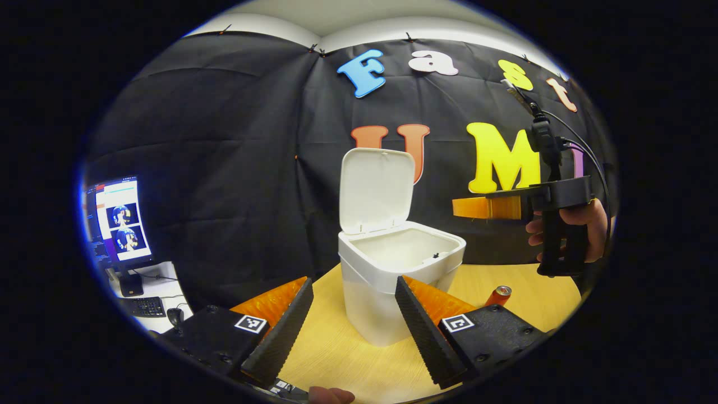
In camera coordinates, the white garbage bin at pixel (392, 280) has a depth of 20.8 centimeters.
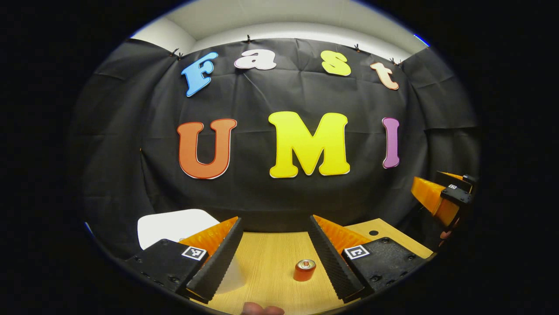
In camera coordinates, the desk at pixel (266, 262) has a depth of 38.2 centimeters.
